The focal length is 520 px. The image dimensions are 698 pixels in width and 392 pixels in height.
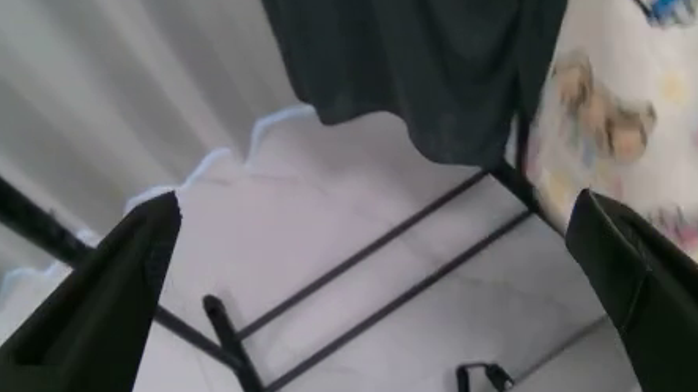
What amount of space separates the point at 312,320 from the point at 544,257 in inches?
19.97

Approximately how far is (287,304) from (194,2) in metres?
0.695

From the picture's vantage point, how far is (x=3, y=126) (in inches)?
41.71

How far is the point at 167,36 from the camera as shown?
3.719ft

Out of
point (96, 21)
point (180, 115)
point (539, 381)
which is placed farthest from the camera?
point (180, 115)

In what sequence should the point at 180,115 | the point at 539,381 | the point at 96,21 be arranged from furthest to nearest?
the point at 180,115 > the point at 96,21 > the point at 539,381

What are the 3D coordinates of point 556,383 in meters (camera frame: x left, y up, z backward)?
(-0.280, -0.253, -0.681)

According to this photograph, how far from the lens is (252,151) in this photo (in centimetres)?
143.5

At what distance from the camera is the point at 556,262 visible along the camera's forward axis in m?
1.058

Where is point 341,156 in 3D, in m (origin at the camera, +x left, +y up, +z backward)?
(0.020, 0.100, -1.359)

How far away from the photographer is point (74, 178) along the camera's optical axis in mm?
1231

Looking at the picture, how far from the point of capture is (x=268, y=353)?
1083 millimetres

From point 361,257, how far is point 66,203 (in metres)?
0.736

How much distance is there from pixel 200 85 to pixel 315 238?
1.529 ft

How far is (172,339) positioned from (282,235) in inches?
13.90

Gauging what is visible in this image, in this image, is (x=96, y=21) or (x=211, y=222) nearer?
(x=96, y=21)

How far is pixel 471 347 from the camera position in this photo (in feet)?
3.281

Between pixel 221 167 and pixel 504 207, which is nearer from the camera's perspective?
pixel 504 207

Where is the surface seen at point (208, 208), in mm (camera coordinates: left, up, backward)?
(372, -37, -1356)

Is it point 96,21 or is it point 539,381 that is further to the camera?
point 96,21

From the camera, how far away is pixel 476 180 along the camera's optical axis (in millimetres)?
1200

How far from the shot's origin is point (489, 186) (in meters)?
1.193

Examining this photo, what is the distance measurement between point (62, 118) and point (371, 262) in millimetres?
766
